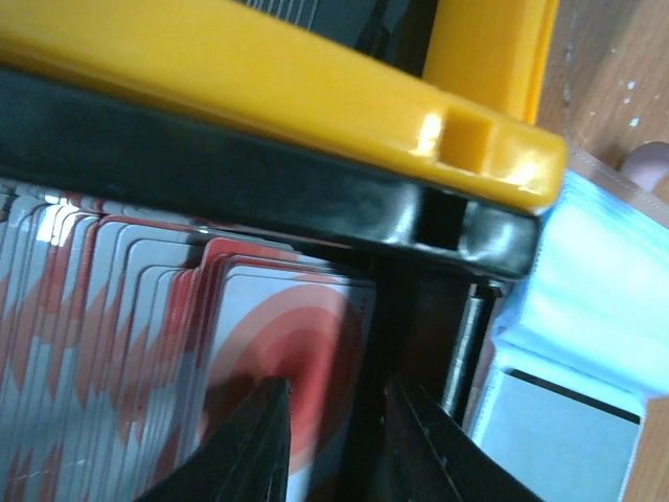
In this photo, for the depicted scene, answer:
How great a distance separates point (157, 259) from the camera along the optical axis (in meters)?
0.09

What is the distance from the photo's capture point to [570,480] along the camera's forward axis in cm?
16.1

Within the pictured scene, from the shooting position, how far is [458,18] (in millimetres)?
107

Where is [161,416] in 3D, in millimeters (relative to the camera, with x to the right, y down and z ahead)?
(-37, 36, 90)

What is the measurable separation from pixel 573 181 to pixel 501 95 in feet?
0.27

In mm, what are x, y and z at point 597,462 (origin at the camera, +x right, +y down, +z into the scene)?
(110, 87, 166)

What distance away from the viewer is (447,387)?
0.09 m

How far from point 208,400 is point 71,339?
3.1 cm

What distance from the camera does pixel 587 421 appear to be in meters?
0.16

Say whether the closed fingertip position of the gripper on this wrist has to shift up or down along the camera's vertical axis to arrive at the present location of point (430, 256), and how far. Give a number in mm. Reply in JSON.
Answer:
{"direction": "up", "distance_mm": 34}

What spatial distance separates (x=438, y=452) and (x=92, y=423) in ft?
0.23

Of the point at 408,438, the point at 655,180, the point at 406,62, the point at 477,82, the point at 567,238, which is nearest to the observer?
the point at 408,438

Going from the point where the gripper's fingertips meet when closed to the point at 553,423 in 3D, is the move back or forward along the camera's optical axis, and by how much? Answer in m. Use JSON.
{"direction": "forward", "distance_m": 0.060}

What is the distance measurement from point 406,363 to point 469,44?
3.24 inches

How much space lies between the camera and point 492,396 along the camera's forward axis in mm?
144

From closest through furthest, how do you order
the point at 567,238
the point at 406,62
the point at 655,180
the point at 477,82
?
the point at 477,82 → the point at 406,62 → the point at 567,238 → the point at 655,180

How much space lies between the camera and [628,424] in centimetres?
17.3

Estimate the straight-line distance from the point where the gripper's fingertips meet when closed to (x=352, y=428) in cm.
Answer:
2.6

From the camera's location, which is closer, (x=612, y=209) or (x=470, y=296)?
(x=470, y=296)

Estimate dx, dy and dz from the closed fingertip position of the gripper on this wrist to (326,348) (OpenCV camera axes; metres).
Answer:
(-0.003, -0.009, 0.013)

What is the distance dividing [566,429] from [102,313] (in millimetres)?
167

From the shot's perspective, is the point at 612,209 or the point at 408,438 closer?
the point at 408,438

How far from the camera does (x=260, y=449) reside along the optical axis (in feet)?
0.23

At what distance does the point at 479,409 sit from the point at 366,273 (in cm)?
7.1

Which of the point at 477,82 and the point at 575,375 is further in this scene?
the point at 575,375

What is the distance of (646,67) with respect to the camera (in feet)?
0.56

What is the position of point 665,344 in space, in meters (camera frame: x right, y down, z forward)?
(0.144, 0.040, 0.174)
